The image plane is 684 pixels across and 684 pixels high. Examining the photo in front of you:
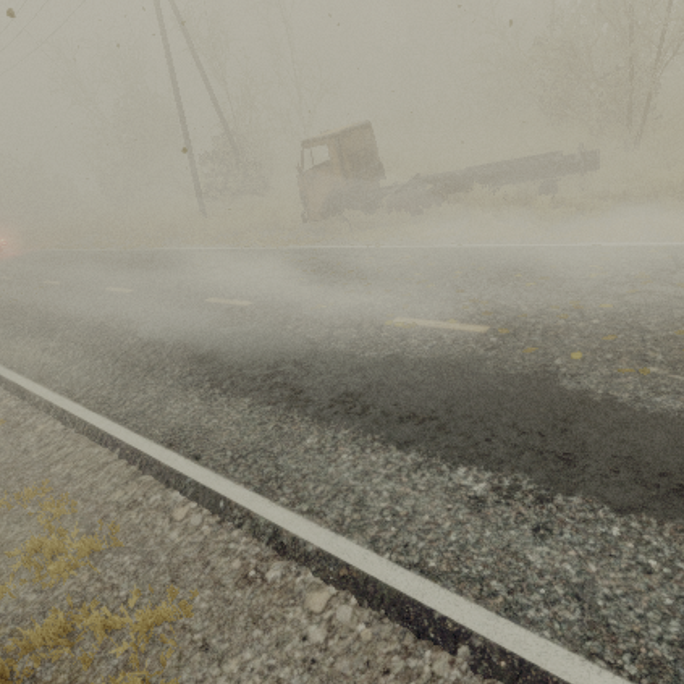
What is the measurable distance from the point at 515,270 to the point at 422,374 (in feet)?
11.1

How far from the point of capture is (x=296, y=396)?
6376 millimetres

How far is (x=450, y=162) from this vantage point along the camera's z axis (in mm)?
20161

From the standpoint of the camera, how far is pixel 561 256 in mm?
8655

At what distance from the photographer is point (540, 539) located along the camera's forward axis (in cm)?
367

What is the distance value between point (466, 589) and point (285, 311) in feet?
21.0

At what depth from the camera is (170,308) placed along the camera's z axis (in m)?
11.1

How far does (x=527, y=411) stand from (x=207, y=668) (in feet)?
11.5

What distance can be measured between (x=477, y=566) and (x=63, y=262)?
21.5 meters

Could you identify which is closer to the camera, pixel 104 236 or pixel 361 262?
pixel 361 262

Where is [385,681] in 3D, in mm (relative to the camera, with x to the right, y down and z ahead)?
(278, 2174, 3189)

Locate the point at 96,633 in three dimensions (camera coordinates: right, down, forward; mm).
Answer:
(-2007, 2381, 4090)

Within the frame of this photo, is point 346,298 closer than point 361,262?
Yes

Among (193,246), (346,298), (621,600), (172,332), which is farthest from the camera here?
(193,246)

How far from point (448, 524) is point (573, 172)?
1166 cm

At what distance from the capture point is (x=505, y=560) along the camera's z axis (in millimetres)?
3599

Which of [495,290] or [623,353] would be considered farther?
[495,290]

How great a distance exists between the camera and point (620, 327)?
19.6 feet

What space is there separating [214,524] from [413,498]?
1975 millimetres

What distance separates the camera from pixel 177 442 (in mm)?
6198

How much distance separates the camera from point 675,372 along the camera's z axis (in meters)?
4.95

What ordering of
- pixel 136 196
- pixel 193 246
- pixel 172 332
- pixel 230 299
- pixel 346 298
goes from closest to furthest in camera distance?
1. pixel 346 298
2. pixel 172 332
3. pixel 230 299
4. pixel 193 246
5. pixel 136 196
